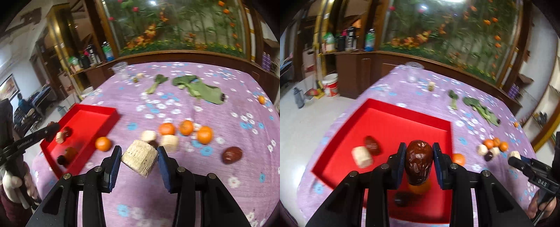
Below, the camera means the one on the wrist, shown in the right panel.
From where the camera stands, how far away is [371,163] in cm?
17.0

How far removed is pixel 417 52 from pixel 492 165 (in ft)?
4.480

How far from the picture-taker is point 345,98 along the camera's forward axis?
4.564 ft

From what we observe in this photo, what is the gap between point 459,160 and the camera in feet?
0.644

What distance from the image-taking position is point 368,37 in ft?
3.136

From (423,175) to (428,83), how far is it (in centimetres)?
48.3

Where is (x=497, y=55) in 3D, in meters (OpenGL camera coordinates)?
(1.118, 0.887, -1.035)

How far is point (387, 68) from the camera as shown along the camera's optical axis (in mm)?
1267

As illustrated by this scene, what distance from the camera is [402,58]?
1176 mm

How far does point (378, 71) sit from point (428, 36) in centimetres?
80.8

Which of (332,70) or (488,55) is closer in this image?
(488,55)

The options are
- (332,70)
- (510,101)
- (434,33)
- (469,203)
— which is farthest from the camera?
(332,70)

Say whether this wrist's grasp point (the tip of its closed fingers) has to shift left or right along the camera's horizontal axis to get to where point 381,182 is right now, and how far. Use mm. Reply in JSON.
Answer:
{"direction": "left", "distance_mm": 25}

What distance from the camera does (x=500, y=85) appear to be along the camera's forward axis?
1.240 metres

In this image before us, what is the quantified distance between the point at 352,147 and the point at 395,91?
266 millimetres

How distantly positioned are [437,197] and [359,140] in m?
0.193

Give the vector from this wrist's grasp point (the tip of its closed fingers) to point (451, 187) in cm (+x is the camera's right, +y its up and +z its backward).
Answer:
(2.5, -1.9, 6.3)

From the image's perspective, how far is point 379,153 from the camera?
0.190 meters

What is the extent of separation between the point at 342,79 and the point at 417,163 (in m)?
1.720

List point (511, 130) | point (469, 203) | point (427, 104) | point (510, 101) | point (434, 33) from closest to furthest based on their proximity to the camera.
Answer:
point (469, 203), point (427, 104), point (511, 130), point (434, 33), point (510, 101)

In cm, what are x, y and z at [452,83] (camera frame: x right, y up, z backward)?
(19.8, 20.4, -60.9)

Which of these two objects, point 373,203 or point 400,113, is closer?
point 373,203

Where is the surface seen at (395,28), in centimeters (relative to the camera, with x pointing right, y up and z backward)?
(-30.6, 113.4, -99.5)

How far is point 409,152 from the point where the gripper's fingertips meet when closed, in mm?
30

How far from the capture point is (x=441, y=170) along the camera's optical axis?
0.246ft

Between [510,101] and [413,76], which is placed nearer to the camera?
[413,76]

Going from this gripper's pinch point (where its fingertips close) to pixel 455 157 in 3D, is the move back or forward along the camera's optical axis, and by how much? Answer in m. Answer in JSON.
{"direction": "forward", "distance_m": 0.071}
